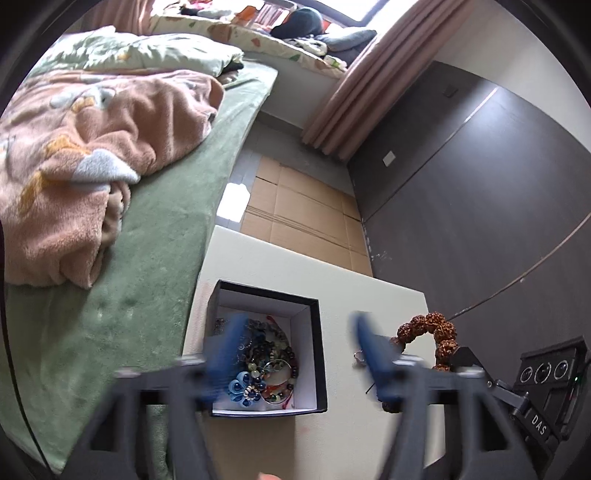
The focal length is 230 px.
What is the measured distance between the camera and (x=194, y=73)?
0.388m

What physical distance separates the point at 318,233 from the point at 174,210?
874 mm

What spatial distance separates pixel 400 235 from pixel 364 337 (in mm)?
1045

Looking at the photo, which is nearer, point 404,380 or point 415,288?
point 404,380

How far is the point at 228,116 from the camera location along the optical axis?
0.462 meters

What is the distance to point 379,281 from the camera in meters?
0.397

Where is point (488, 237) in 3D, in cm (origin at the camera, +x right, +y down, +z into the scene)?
(67.5, -6.9, 59.0)

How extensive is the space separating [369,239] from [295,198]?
0.473 m

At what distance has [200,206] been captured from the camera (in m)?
0.295

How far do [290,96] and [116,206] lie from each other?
156.0 centimetres

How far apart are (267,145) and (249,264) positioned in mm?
1282

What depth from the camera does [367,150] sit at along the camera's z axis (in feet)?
4.935

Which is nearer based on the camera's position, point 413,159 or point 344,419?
point 344,419

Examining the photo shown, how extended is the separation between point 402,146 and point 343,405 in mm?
1371

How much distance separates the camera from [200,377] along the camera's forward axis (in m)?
0.064

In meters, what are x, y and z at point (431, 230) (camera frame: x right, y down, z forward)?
(0.576, -0.113, 0.855)

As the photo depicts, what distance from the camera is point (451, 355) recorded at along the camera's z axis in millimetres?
122

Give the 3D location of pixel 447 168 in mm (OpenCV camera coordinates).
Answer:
(687, -406, 822)

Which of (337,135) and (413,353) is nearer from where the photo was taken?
(413,353)

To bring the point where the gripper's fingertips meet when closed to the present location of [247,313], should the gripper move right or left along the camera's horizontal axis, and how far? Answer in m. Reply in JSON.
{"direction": "left", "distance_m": 0.055}

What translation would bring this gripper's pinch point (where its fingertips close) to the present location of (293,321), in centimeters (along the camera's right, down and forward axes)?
(-0.4, 4.0, 12.8)

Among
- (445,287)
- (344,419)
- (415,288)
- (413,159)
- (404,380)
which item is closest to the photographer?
(404,380)

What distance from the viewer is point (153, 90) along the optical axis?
25.2 centimetres

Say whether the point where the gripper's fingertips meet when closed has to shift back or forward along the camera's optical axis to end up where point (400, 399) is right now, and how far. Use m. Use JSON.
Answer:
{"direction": "back", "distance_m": 0.069}

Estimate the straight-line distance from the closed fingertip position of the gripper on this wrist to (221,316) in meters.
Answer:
0.128

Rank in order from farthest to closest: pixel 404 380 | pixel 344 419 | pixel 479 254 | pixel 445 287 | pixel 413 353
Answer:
pixel 445 287
pixel 479 254
pixel 413 353
pixel 344 419
pixel 404 380

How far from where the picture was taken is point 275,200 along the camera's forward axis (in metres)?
1.085
